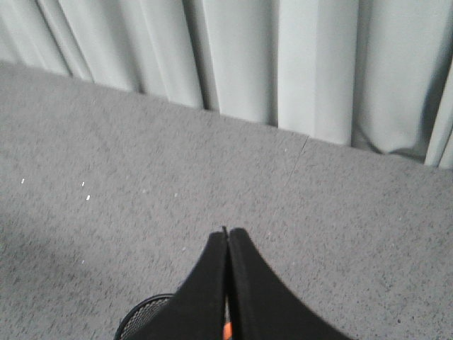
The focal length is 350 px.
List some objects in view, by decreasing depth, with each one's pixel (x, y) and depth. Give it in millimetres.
1. white curtain: [376, 75], 509 mm
2. black wire mesh basket: [142, 313], 339 mm

